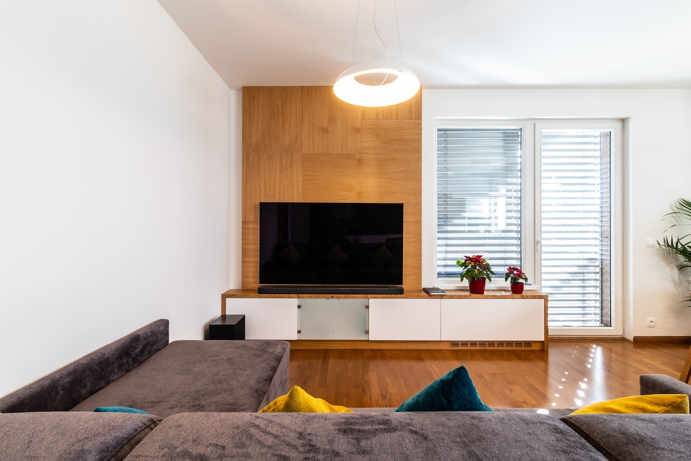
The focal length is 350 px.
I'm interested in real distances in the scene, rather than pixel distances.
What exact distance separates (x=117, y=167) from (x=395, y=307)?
2.64 m

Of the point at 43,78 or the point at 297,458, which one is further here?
the point at 43,78

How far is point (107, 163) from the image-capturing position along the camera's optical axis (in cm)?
178

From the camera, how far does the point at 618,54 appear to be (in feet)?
10.1

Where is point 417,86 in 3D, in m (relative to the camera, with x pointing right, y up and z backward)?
(0.47, 0.93, -2.24)

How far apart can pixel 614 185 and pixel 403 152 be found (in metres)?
2.43

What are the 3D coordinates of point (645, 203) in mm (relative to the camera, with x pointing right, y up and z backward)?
(3296, 300, -3812)

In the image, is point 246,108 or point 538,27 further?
point 246,108

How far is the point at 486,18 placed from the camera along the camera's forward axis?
258 centimetres

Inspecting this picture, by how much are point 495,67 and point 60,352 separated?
12.7ft

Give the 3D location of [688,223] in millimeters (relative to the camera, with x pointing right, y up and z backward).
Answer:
(3737, 72, -3779)

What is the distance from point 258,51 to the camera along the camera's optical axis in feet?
9.97

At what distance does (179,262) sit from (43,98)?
140cm

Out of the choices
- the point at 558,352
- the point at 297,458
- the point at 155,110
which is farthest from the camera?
the point at 558,352

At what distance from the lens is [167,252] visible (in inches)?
93.8

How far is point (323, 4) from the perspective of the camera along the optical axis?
2.37 m

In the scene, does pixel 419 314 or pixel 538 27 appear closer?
pixel 538 27

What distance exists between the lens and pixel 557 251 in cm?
398

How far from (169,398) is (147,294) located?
2.97ft

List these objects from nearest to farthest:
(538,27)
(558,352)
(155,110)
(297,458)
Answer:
1. (297,458)
2. (155,110)
3. (538,27)
4. (558,352)

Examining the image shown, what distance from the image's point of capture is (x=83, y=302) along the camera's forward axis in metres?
1.62

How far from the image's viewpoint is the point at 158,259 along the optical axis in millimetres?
2258

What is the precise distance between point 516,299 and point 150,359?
10.6 feet
